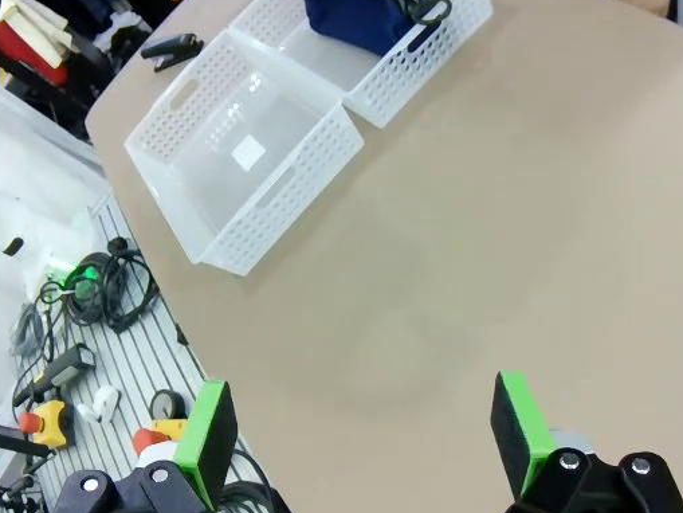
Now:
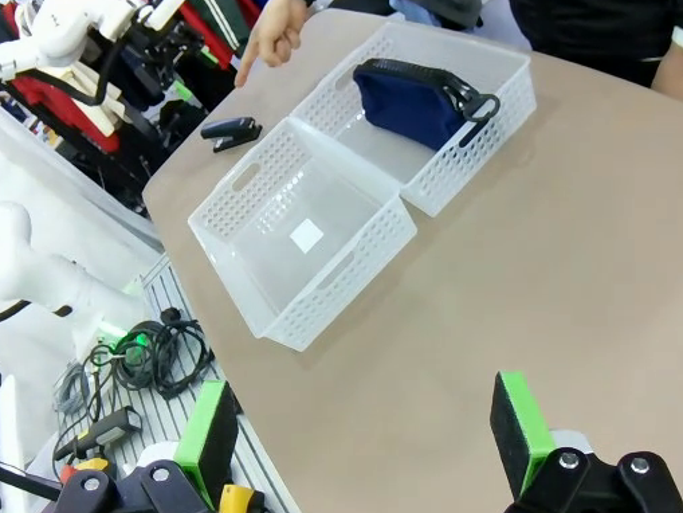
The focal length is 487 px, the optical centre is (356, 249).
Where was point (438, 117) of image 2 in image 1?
[384, 21]
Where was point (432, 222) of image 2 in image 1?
[380, 133]
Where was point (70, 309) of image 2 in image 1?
[18, 246]
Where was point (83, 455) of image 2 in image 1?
[41, 398]
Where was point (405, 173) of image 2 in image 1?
[350, 82]
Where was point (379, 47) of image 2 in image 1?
out of view
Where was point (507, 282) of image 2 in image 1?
[460, 196]
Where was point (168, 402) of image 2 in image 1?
[119, 335]
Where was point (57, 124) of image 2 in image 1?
[4, 61]
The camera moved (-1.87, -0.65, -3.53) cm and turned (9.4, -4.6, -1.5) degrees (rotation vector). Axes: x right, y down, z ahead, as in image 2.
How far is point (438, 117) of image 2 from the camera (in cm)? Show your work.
In image 1: (384, 21)
Lens distortion: too large to triangulate
Depth by eye ≈ 55.0 cm
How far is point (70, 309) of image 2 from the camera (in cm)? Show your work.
In image 1: (18, 246)
Lens distortion: too large to triangulate
Depth by eye ≈ 86.7 cm
